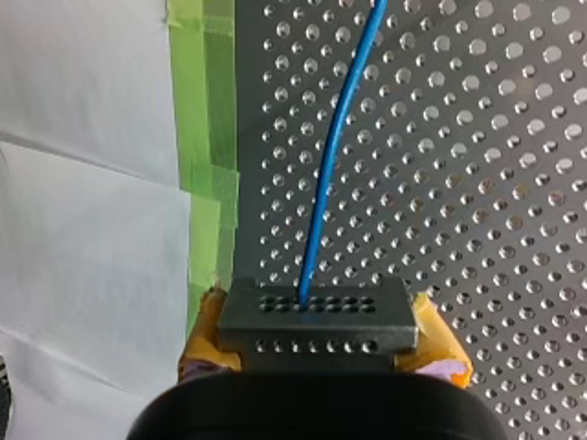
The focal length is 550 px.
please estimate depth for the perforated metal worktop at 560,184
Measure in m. approx. 0.322 meters
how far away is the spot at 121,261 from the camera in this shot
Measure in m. approx. 0.495 meters
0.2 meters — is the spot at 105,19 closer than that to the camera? nope
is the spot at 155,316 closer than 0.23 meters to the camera nope
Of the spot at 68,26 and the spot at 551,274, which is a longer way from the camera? the spot at 68,26
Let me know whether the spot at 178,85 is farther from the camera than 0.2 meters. yep
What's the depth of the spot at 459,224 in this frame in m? approx. 0.357 meters
